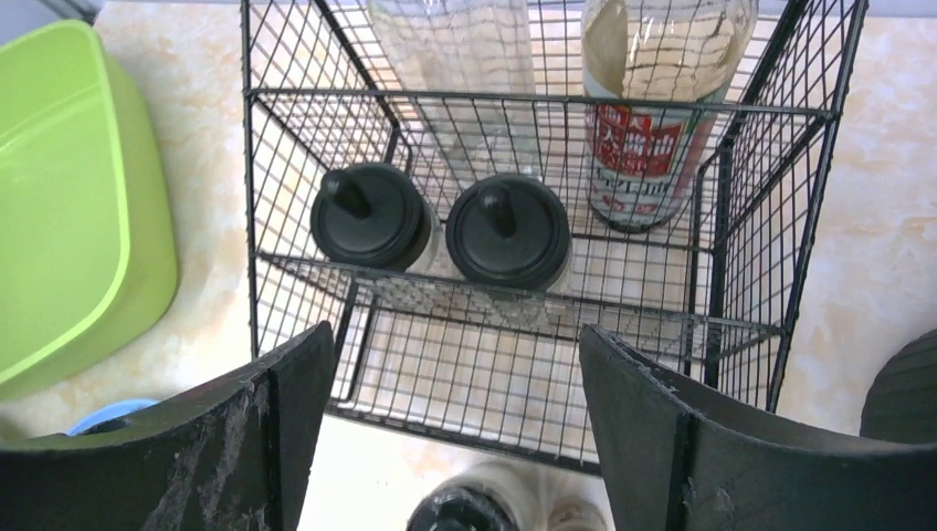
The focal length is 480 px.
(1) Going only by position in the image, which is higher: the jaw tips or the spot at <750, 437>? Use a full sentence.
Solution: The jaw tips are higher in the image.
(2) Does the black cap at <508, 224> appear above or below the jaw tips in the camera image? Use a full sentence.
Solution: The black cap at <508, 224> appears above the jaw tips in the camera image.
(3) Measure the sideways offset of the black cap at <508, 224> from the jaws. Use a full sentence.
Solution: For the fingers to line up with the black cap at <508, 224>, the hand should shift 2.3 centimetres right.
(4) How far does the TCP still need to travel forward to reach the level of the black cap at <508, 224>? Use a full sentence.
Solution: Along the tool axis, the black cap at <508, 224> sits beyond the tool tip by 8.3 centimetres.
